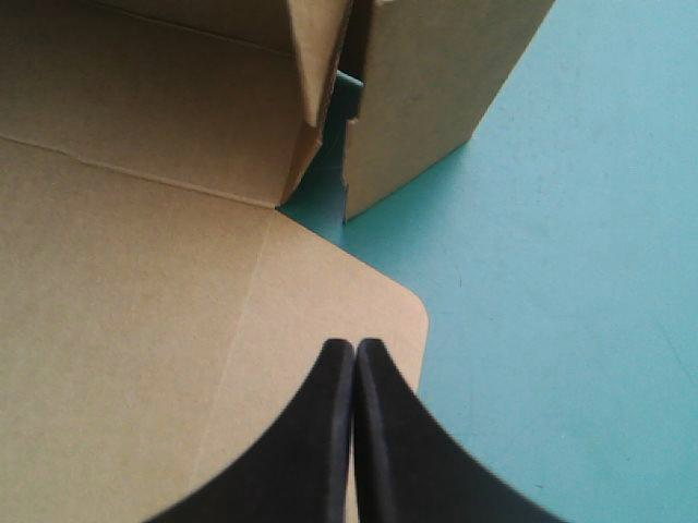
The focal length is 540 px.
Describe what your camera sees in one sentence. An open brown cardboard box with its flaps spread sits on a teal surface, with the dark tips of my gripper showing at the bottom.
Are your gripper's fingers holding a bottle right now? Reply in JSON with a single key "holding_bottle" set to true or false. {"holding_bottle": false}
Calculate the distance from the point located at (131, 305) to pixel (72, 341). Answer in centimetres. 3.3
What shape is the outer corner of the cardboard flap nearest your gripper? It is rounded.
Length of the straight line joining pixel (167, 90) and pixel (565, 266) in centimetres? 25.5
